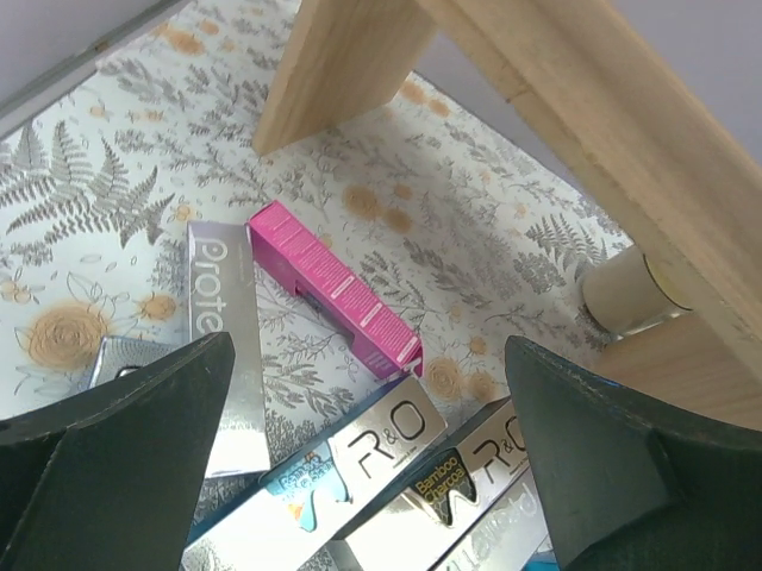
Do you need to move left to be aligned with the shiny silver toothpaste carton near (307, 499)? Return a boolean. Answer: True
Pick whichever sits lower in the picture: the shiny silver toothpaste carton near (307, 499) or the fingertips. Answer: The shiny silver toothpaste carton near (307, 499)
